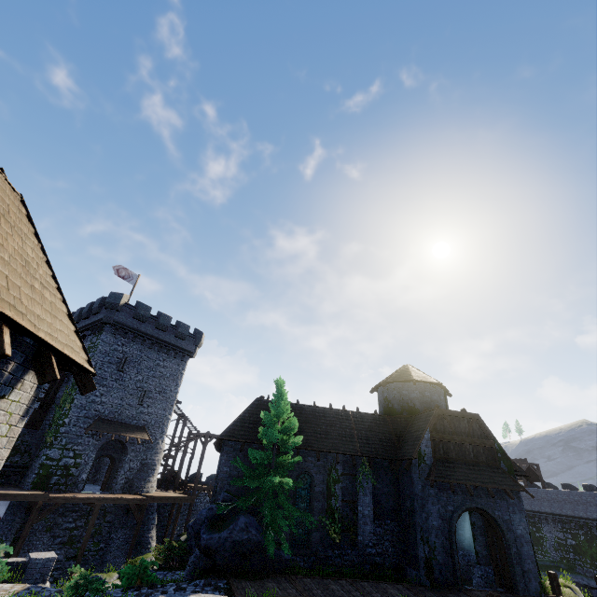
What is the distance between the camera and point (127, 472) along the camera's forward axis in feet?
91.1

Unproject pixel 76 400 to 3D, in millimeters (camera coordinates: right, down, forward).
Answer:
(-19262, 8881, 25953)

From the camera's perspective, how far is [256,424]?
2066cm

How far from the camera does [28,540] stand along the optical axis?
2114 cm

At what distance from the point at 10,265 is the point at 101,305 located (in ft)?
98.5

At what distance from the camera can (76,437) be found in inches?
996

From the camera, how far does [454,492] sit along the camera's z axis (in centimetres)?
1762

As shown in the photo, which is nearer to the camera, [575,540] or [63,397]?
[63,397]

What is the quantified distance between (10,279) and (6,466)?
2852cm

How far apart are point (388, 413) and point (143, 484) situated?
78.2 ft

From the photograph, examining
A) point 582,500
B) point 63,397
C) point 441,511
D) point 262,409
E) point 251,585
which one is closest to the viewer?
point 251,585

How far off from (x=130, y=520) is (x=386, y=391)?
83.5 feet

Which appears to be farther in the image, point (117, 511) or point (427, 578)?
point (117, 511)

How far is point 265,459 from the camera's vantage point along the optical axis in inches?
644

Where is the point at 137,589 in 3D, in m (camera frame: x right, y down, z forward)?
(-6.20, 11.20, 11.51)

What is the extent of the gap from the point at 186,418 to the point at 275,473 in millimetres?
26441

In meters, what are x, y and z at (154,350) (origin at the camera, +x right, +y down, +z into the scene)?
(-15.74, 5.65, 32.59)

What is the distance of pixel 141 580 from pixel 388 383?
64.8 feet

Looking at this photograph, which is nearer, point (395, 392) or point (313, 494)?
point (313, 494)

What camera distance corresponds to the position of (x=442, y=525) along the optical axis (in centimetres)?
1670

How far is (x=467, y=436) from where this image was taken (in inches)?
767

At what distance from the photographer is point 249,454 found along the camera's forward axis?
16.4 meters

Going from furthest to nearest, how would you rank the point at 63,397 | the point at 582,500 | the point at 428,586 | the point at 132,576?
the point at 582,500 > the point at 63,397 > the point at 428,586 > the point at 132,576
